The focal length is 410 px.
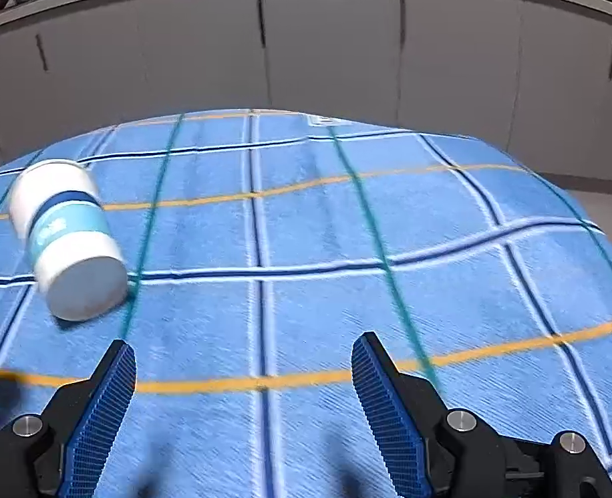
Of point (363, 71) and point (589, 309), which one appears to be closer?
point (589, 309)

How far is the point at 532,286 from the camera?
0.219 meters

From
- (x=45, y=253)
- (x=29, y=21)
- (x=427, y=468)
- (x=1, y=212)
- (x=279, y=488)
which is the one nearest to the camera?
(x=427, y=468)

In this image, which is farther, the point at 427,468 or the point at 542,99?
the point at 542,99

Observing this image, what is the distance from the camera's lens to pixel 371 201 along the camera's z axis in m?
0.288

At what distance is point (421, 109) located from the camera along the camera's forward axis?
1282 mm

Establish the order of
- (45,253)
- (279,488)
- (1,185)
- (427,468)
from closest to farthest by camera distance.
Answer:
(427,468) < (279,488) < (45,253) < (1,185)

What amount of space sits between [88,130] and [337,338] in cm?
152.9

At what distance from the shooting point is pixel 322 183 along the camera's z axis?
31.0 centimetres

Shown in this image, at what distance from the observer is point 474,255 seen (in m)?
0.244

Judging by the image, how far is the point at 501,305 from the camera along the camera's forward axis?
213 millimetres

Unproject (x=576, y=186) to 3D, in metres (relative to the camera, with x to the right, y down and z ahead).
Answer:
(1.117, -0.237, 1.405)

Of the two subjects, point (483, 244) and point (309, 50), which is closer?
point (483, 244)

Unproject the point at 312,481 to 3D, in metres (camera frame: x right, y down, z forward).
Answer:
(0.006, 0.093, 0.148)

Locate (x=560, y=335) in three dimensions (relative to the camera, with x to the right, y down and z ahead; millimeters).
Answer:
(141, 47, 191)

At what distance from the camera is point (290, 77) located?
1.240 meters

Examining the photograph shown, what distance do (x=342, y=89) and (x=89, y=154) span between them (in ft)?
3.433

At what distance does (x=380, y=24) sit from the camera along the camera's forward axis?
111.1 cm

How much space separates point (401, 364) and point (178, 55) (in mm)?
1296

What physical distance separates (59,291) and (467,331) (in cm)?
21.5

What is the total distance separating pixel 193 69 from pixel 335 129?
41.18 inches

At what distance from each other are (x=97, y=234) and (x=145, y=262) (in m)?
0.055

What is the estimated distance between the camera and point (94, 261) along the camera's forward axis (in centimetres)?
19.5
